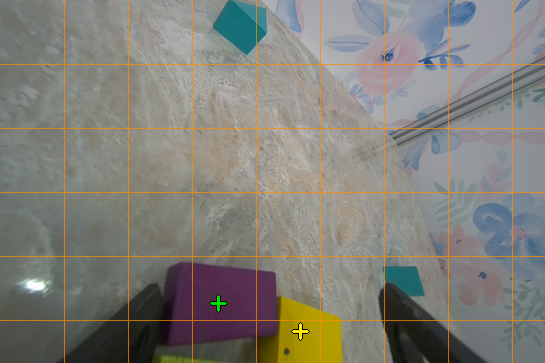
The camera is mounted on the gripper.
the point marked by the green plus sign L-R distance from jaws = Left 2.4 cm.
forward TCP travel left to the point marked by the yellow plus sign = 1.5 cm.
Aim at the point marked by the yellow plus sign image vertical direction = Down.
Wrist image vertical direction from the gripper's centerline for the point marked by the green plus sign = Down.
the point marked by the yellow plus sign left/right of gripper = Right.
